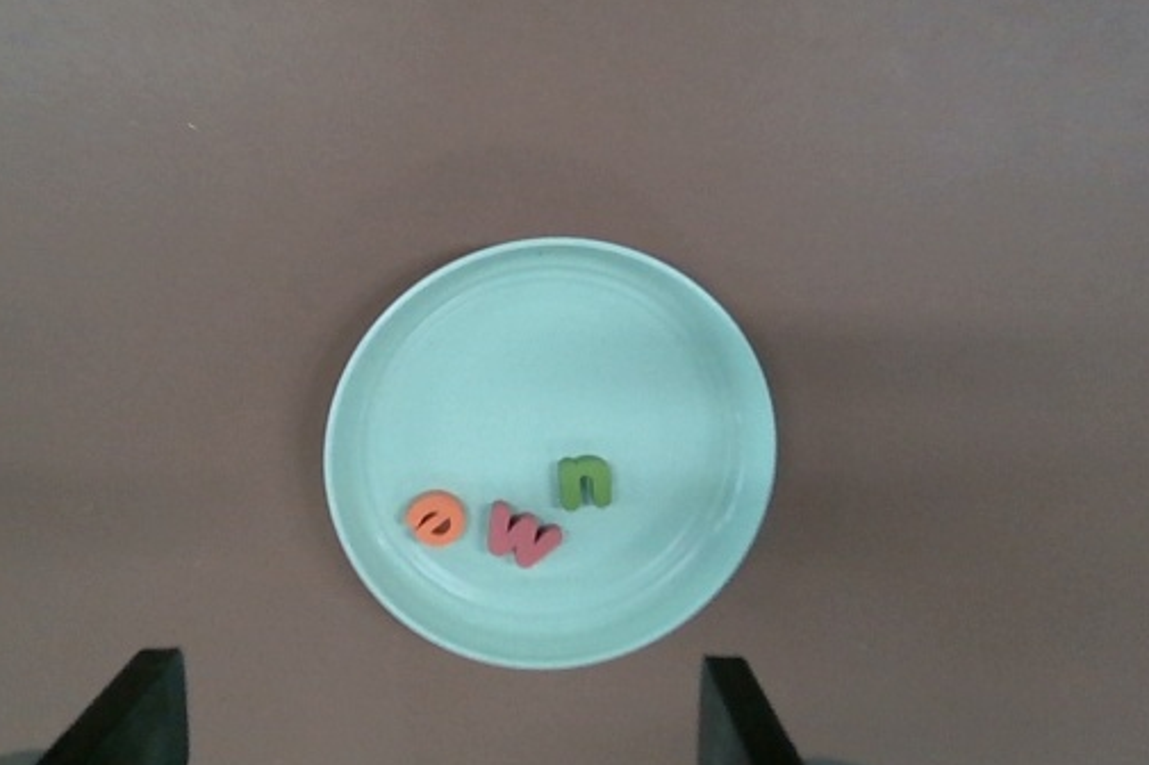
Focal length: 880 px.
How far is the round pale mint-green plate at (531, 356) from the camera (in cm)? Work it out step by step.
Real size ≈ 19.6 cm
Edge pixels: (326, 454), (774, 454)
Size in the image = 774 − 326 = 448 px
Depth = focal length × real size ÷ size in the image = 880 × 19.6 ÷ 448 = 38.5 cm
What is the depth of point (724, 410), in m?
0.40
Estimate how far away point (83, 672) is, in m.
0.42
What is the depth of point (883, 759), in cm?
45.4
